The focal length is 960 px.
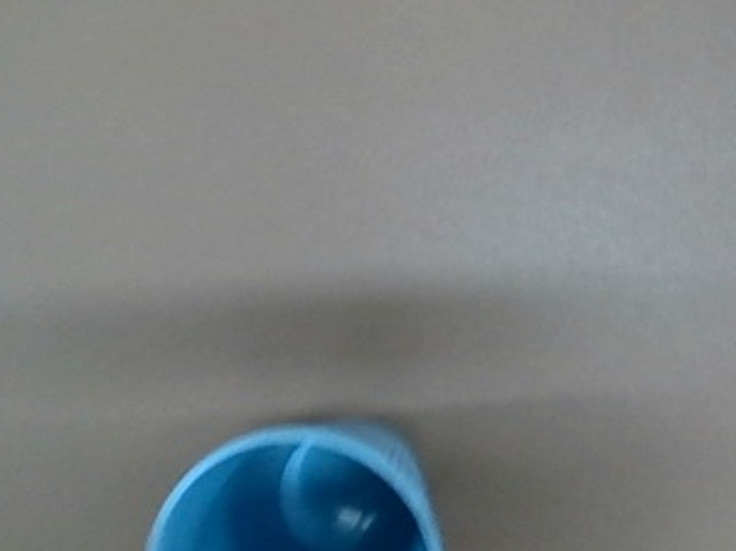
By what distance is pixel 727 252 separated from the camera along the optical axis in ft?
1.178

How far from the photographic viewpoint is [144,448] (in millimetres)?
391

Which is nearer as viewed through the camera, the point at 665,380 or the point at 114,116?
the point at 665,380

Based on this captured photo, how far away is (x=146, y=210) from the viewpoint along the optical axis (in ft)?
1.279

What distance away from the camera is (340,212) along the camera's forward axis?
0.380 meters

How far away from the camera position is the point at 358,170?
378 millimetres

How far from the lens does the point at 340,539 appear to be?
0.378 m

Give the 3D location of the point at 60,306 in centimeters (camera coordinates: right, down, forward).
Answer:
(-11.8, 1.2, 39.5)

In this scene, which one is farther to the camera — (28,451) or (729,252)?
(28,451)

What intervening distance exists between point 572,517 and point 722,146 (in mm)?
159

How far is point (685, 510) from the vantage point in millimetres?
362

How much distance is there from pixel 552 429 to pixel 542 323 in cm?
4.2

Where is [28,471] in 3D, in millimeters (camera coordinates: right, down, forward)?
(-131, 77, 397)

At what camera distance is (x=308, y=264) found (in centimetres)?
38.1

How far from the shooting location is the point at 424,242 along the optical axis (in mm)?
375

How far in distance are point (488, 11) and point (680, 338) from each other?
0.489 feet

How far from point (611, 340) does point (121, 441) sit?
196 millimetres

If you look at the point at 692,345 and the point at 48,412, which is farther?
the point at 48,412

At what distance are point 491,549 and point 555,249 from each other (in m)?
0.122

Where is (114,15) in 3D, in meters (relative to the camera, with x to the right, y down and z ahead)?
(-0.096, -0.101, 0.391)

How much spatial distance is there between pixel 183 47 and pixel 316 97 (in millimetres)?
55
